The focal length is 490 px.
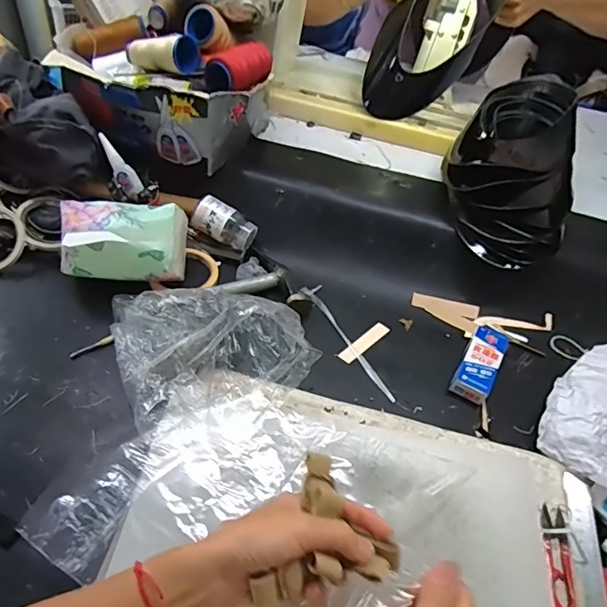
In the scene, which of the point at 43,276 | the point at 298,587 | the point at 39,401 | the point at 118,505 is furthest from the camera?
the point at 43,276

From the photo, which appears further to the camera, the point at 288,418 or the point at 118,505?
the point at 288,418

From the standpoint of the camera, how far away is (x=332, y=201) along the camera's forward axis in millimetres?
708

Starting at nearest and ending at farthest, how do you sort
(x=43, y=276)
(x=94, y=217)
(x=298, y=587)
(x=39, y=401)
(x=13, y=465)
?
(x=298, y=587)
(x=13, y=465)
(x=39, y=401)
(x=94, y=217)
(x=43, y=276)

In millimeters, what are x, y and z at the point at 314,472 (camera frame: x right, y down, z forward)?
(7, 124, 346)

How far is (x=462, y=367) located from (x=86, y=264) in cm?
47.2

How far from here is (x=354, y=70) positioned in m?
1.03

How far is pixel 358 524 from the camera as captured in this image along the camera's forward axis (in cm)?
34.7

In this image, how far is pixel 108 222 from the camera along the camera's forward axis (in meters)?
0.57

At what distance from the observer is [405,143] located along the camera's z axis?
0.83 meters

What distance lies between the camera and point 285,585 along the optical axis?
0.29 m

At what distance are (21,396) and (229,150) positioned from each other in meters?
0.44

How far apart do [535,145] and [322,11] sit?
0.60 meters

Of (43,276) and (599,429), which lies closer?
(599,429)

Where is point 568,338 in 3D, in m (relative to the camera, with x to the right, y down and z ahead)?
(0.342, 0.050, 0.680)

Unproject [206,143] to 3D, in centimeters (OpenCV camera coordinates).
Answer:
(-13.4, -21.4, 66.8)

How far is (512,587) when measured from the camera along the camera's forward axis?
15.91 inches

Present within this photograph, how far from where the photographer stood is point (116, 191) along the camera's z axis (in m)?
0.64

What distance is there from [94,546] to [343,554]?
20.7cm

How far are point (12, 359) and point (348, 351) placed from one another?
0.40 meters

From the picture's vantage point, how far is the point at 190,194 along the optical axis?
0.70 m

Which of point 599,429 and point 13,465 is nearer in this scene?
point 13,465

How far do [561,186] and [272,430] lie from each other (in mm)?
542
